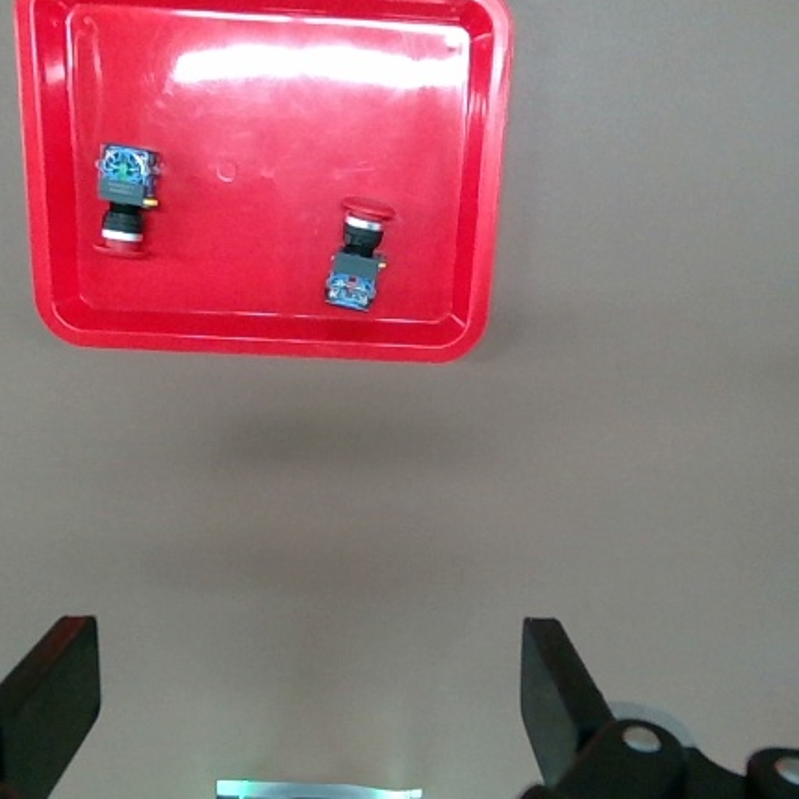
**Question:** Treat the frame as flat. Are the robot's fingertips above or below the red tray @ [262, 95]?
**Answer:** below

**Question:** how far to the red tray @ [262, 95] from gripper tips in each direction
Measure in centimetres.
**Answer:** left 5.9 cm, then up 22.2 cm, then forward 37.1 cm

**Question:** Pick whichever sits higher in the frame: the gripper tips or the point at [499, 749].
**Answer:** the gripper tips

